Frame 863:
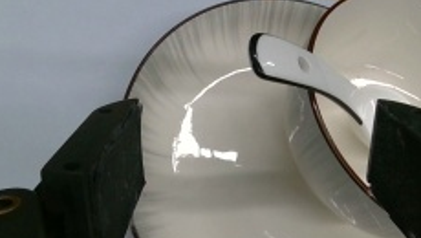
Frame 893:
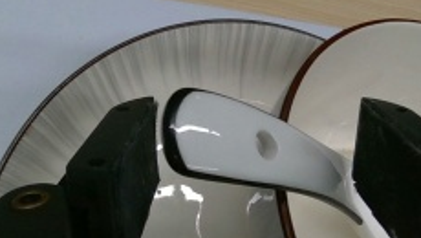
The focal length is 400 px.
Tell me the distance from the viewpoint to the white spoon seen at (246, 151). It's 7.5 centimeters away.
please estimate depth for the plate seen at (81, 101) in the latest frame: It's about 13.6 centimeters away.
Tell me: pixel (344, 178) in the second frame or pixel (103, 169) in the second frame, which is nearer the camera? Going with pixel (103, 169) in the second frame.
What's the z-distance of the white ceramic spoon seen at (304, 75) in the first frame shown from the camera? Looks like 13.6 centimeters.
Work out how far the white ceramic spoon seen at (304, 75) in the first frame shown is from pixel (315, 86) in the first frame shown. About 0.7 centimeters, straight-line.
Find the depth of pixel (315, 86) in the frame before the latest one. Somewhere near 13.9 centimeters.
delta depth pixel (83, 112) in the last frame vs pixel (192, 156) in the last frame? Around 6.8 centimeters deeper.
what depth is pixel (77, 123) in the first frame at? Depth: 19.9 centimeters.
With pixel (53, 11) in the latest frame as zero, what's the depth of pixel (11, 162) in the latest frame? I'd say -6.2 centimeters.
